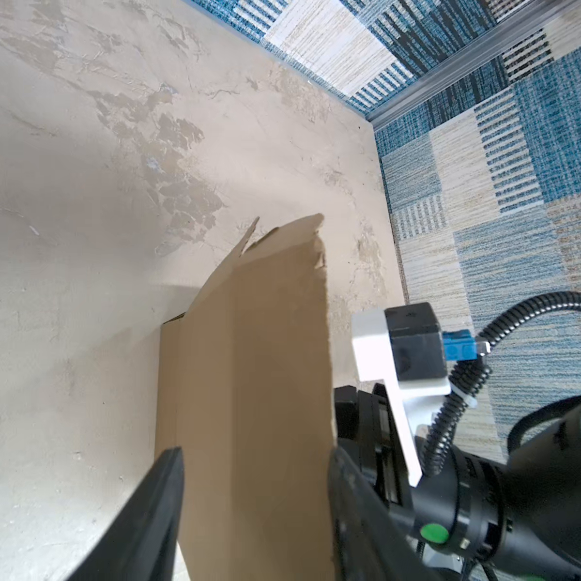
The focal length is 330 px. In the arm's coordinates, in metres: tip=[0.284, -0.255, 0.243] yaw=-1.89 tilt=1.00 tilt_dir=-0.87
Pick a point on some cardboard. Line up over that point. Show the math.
Cardboard: pixel (267, 519)
Spot straight below the gripper: (66, 428)
Gap right in the image ≈ 0.016 m
Gap up in the image ≈ -0.017 m
Image right, in the arm's axes = (cos(yaw), sin(yaw)) = (cos(-1.89), sin(-1.89)) = (-0.314, -0.949)
Image up, in the arm's axes = (-sin(yaw), cos(yaw)) = (0.949, -0.314)
Move = gap right * image right + gap up * image up = 0.016 * (-0.314, -0.949) + (-0.017) * (0.949, -0.314) = (-0.021, -0.010) m
Target = tip + move = (0.284, -0.255) + (-0.021, -0.010) = (0.263, -0.265) m
Distance to move = sqrt((-0.021)^2 + (-0.010)^2) = 0.023 m
Lined up before the move (within 0.02 m)? 0.023 >= 0.02, so no
